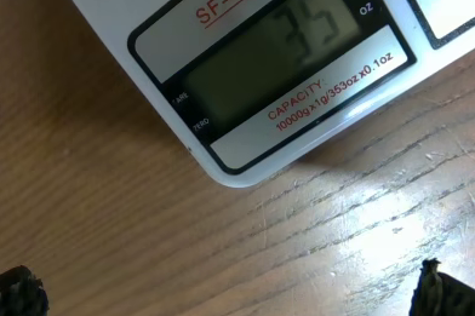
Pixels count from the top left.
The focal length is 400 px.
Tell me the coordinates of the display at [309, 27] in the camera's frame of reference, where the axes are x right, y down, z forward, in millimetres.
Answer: [23, -37, 113]
